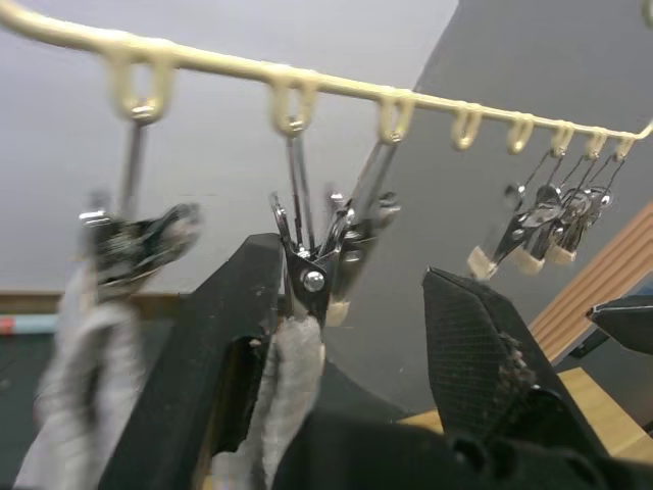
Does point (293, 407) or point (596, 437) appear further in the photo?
point (293, 407)

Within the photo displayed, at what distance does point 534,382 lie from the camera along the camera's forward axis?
6.4 centimetres

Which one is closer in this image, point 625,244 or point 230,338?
point 230,338

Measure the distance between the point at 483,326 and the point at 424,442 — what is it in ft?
0.113

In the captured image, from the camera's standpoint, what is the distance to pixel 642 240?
16.36 inches

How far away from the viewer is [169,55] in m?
0.104

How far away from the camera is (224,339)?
0.063m

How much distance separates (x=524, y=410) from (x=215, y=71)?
11.2 centimetres

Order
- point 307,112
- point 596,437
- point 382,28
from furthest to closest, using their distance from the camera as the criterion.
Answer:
point 382,28 > point 307,112 > point 596,437

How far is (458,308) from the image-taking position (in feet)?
0.282

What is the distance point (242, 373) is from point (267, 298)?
1.4cm

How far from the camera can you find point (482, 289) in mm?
87

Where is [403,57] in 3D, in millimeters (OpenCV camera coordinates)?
(177, -429, 918)

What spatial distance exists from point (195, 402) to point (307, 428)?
1.6 cm

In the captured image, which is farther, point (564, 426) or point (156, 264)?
point (156, 264)

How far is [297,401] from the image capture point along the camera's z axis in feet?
0.315

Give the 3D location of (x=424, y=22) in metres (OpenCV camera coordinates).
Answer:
(0.221, -0.498, 0.895)

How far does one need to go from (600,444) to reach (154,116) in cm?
12.6

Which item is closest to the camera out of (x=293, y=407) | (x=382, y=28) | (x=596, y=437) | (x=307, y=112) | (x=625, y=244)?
(x=596, y=437)

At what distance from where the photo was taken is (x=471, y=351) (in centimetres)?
7.7

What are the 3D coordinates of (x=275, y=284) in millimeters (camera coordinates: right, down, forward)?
(-10, 8, 76)

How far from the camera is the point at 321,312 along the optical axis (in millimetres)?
104
